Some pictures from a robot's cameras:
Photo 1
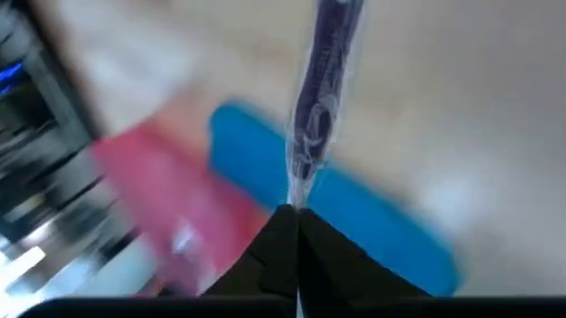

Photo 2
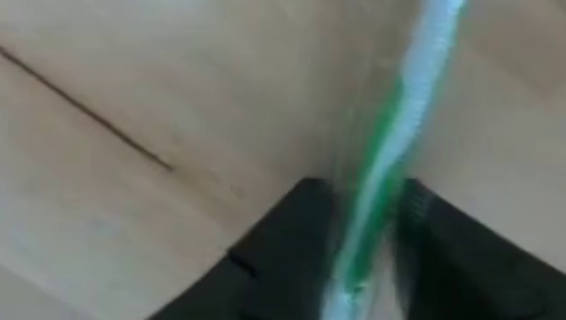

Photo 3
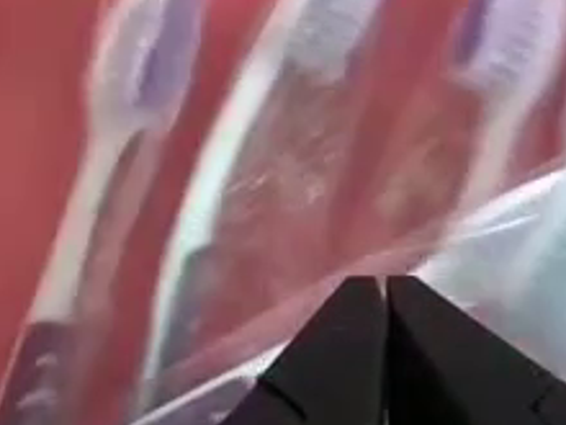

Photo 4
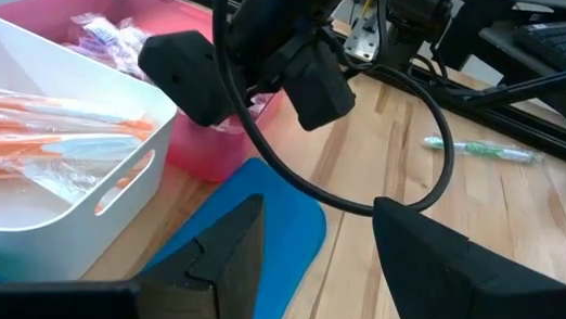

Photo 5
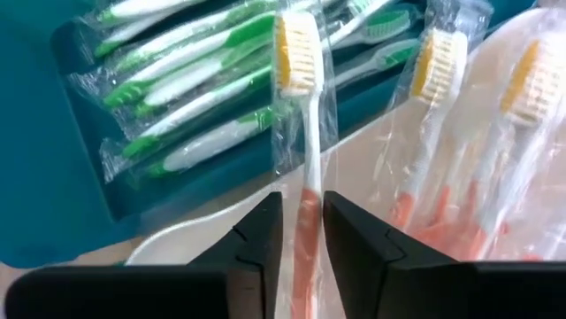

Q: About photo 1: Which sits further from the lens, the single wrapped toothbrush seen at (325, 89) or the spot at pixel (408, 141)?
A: The spot at pixel (408, 141).
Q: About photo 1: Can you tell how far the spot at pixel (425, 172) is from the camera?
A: Approx. 17.4cm.
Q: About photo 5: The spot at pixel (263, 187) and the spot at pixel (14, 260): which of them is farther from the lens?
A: The spot at pixel (263, 187).
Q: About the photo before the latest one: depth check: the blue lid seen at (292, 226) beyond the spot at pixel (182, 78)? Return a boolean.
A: True
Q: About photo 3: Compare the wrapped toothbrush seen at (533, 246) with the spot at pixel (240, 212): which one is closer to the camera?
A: The wrapped toothbrush seen at (533, 246).
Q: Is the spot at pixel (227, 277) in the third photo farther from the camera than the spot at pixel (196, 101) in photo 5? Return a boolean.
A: False
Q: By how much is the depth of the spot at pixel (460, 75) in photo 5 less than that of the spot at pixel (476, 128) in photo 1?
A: 3.7cm.
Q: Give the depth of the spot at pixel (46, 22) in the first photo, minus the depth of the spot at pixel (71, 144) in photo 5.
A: 22.2cm.
